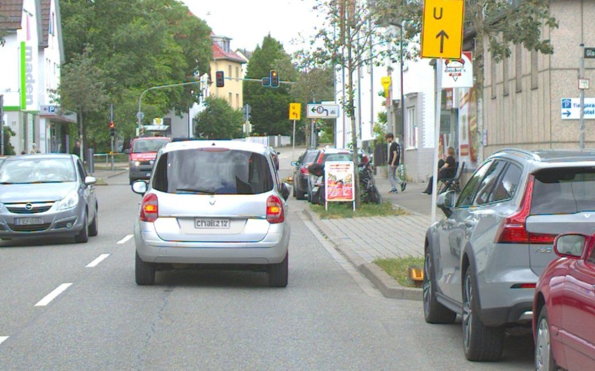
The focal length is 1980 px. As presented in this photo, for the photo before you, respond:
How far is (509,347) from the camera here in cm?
1359

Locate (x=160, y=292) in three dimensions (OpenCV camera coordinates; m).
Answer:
(-1.45, 1.13, 20.88)

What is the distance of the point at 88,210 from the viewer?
3173cm

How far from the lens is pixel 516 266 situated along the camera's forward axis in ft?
43.3

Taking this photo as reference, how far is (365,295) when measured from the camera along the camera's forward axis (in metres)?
20.7

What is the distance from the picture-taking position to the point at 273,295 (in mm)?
20666

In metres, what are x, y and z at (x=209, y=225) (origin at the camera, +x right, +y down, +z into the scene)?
(-0.91, 0.41, 20.31)

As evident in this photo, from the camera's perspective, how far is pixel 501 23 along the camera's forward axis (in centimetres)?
2227

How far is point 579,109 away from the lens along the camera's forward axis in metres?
38.6

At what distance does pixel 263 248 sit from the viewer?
20.3 m

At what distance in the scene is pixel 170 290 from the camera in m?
21.1
